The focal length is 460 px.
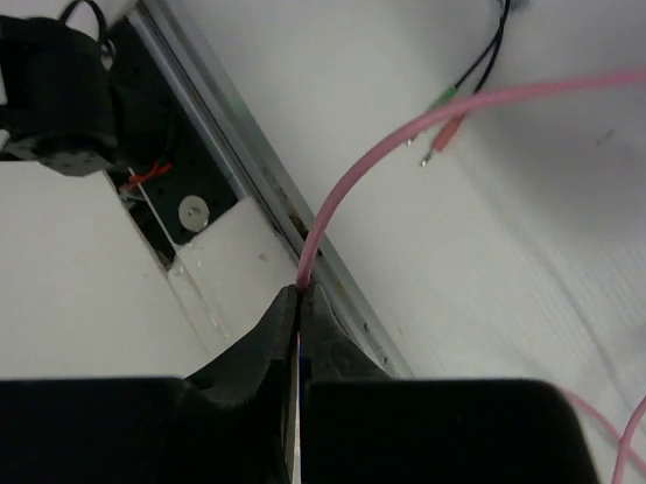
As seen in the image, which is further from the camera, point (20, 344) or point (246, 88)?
point (20, 344)

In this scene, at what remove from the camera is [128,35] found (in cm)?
38.9

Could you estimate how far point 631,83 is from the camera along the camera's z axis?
264 mm

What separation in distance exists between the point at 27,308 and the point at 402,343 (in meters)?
0.40

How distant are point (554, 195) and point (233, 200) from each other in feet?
0.76

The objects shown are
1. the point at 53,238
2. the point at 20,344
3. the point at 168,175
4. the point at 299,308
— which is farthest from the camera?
the point at 20,344

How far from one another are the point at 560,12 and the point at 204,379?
30.3 cm

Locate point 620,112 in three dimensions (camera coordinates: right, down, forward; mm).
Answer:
(175, -76, 267)

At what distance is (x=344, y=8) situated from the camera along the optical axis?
0.32 m

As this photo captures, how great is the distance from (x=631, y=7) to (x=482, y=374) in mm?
241

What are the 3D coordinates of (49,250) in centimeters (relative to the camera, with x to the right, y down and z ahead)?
(-27.8, 0.8, 46.2)

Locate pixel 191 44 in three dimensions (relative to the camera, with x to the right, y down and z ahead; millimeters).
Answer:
(-109, -163, 376)

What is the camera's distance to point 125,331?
0.43m

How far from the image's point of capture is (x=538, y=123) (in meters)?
0.28

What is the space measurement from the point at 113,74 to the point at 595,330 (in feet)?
1.39

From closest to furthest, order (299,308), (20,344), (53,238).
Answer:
1. (299,308)
2. (53,238)
3. (20,344)

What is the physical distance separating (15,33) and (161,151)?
14.0 centimetres

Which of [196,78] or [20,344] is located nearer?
[196,78]

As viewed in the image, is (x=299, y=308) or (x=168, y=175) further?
(x=168, y=175)

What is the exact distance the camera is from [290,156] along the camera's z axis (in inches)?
13.84

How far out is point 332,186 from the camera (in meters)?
0.34

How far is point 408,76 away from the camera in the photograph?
312mm

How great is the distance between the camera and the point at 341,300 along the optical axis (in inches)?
13.66
